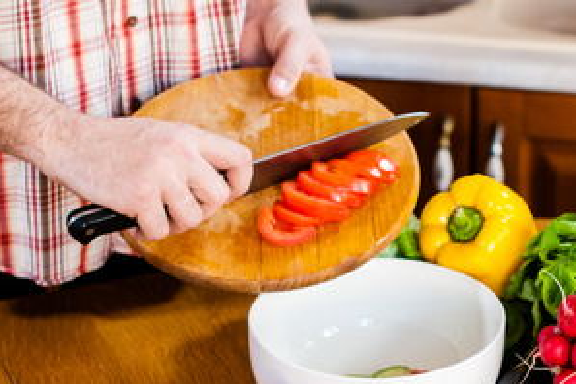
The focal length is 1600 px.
<question>please estimate depth for the white ceramic bowl at 377,342
Use cm.</question>
<answer>144 cm</answer>
<question>Depth to the point at 47,350, please. Use cm.</question>
<answer>146 cm</answer>
<question>The point at 220,6 vs the point at 6,121, which is nearer the lens?</question>
<answer>the point at 6,121</answer>
